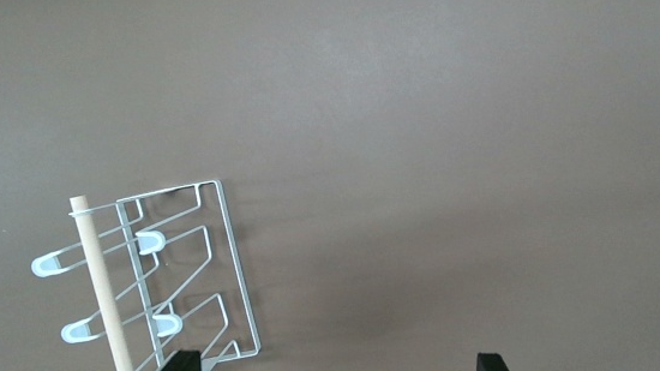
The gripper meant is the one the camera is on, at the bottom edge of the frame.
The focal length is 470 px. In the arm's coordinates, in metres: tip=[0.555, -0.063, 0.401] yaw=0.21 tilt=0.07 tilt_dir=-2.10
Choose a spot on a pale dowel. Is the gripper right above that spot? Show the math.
Pale dowel: at (88, 235)
Going straight down, the gripper lands at: (378, 188)
Offset right in the picture ≈ -0.253 m
Offset up in the picture ≈ -0.012 m
Picture right, in the arm's axes = (cos(yaw), sin(yaw)) = (cos(0.21), sin(0.21)) = (0.978, 0.208)
Picture up, in the arm's axes = (-sin(yaw), cos(yaw)) = (-0.208, 0.978)
Move = offset right × picture right + offset up × picture up = -0.253 × (0.978, 0.208) + (-0.012) × (-0.208, 0.978) = (-0.245, -0.064) m
Target = tip + move = (0.555, -0.063) + (-0.245, -0.064) = (0.310, -0.127) m
Distance to move = √((-0.245)² + (-0.064)²) = 0.253 m
Lined up (within 0.02 m)? 0.253 ≥ 0.02, so no
